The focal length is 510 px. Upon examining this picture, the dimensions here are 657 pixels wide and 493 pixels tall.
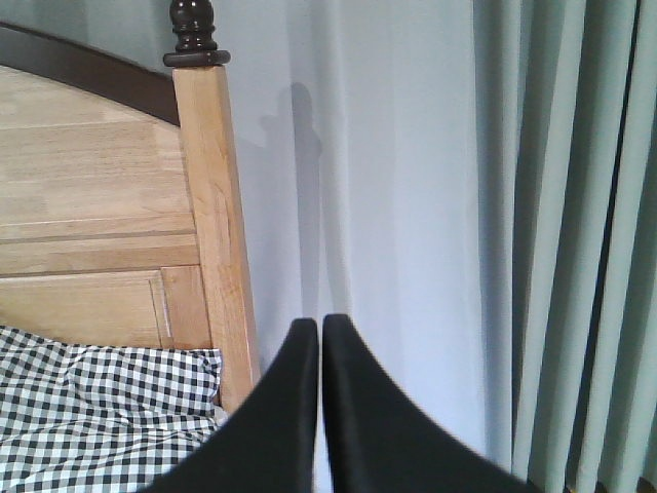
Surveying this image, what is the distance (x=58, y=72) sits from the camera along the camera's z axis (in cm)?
70.9

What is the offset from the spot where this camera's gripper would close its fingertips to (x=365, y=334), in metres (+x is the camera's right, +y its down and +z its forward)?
(0.081, 0.160, 0.752)

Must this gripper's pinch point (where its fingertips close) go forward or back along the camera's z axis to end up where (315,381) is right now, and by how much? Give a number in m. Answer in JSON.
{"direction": "back", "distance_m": 0.029}

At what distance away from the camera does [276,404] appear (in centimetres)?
8.0

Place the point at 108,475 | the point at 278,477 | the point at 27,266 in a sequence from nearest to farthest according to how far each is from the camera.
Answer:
the point at 278,477, the point at 108,475, the point at 27,266

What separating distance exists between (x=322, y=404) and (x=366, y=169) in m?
0.75

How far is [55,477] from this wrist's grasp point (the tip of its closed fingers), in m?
0.68

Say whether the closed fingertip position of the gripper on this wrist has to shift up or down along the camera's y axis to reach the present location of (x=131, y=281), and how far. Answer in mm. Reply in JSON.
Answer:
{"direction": "down", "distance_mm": 61}

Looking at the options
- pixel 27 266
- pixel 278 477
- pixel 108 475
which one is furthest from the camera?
pixel 27 266

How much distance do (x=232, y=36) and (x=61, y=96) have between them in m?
0.27

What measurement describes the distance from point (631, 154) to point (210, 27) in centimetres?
73.3

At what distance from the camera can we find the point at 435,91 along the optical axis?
2.695ft

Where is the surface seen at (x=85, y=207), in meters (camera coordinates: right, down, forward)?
(-0.349, -0.024, 0.766)

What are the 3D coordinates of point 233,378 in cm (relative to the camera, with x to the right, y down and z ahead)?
(-13.9, 25.3, 83.3)

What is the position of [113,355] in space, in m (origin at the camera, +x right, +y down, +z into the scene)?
(-0.324, 0.209, 0.806)

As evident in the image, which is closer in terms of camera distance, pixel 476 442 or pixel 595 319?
pixel 476 442

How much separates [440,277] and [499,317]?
0.20 meters

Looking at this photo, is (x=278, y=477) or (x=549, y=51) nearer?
(x=278, y=477)

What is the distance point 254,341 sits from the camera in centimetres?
84.1

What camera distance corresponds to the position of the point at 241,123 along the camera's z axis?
2.801 ft

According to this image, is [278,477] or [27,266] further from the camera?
[27,266]

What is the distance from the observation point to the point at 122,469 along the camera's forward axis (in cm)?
64.1

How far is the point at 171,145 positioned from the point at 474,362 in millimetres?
628

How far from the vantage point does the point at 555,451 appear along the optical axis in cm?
110.9

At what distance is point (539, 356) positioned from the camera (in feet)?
3.40

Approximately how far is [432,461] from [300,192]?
834 mm

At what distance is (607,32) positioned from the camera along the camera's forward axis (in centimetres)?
85.9
